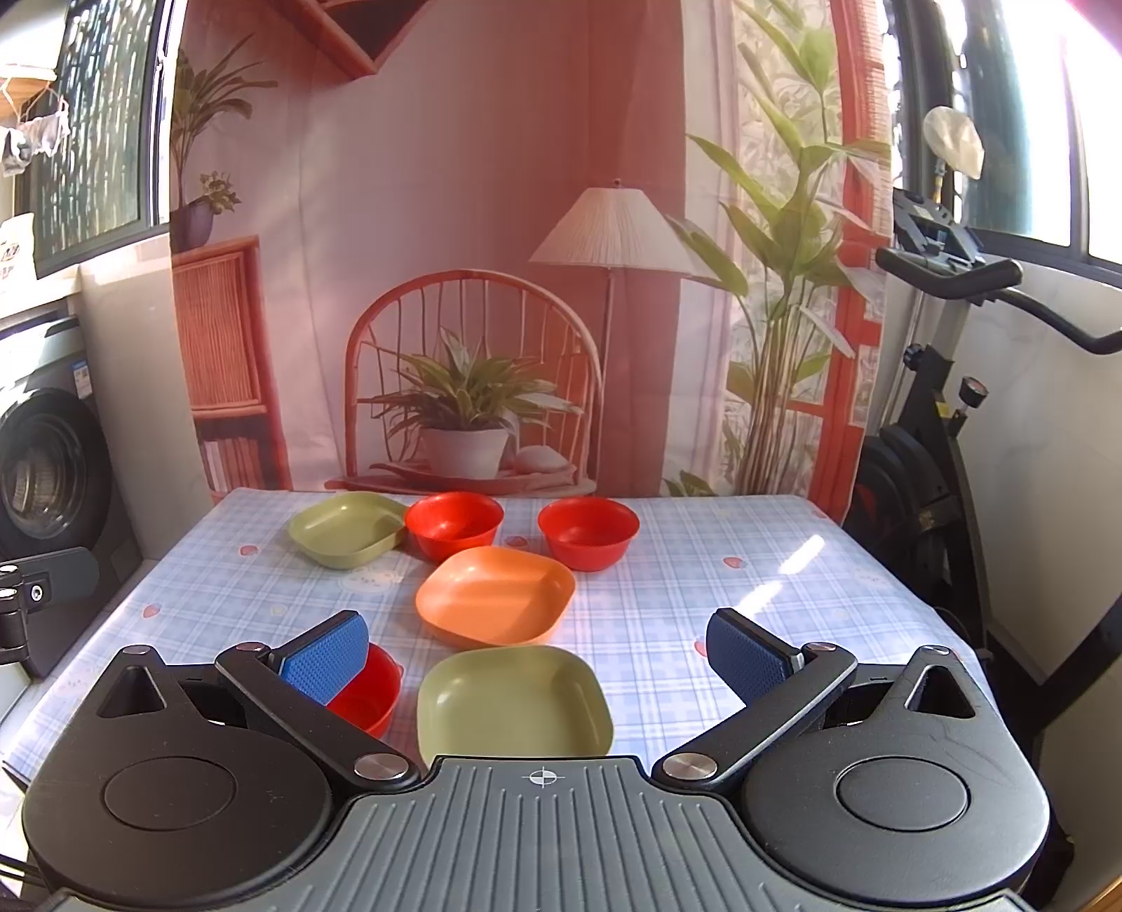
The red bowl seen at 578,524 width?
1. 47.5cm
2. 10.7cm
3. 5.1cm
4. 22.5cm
2. 10.7cm
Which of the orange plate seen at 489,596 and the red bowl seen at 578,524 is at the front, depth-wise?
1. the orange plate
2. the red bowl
1. the orange plate
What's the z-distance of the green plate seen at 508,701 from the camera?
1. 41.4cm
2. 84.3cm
1. 41.4cm
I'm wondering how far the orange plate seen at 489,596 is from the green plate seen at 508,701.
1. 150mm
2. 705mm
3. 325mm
1. 150mm
